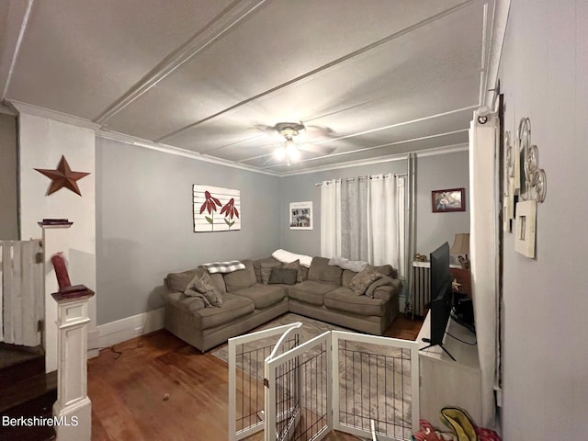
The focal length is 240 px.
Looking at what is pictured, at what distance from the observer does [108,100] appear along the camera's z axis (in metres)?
2.18

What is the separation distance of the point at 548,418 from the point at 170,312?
11.4 feet

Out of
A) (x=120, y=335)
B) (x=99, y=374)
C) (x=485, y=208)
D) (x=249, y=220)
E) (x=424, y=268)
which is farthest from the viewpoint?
(x=249, y=220)

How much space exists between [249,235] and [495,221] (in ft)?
12.6

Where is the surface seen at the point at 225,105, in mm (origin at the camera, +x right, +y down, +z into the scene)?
(-634, -1067, 2234)

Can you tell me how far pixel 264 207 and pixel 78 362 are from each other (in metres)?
3.76

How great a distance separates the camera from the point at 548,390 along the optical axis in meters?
0.65

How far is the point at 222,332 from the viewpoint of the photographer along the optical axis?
115 inches

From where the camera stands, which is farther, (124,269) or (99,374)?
(124,269)

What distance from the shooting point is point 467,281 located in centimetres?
245

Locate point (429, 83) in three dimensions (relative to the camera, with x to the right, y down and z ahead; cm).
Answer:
(105, -106, 187)

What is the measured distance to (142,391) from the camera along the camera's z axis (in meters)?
2.14

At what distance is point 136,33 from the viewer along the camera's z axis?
139 cm

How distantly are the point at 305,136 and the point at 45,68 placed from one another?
91.6 inches

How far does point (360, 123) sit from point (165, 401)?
3.21m

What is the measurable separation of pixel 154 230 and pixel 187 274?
2.55 ft

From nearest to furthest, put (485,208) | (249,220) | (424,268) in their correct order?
(485,208), (424,268), (249,220)

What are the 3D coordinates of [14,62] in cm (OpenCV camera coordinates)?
(-192, -108, 166)

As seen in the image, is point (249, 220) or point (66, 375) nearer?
point (66, 375)

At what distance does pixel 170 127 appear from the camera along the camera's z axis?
278 centimetres

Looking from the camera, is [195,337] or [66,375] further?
[195,337]

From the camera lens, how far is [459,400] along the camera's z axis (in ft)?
4.96

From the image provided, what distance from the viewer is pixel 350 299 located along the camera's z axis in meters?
3.29
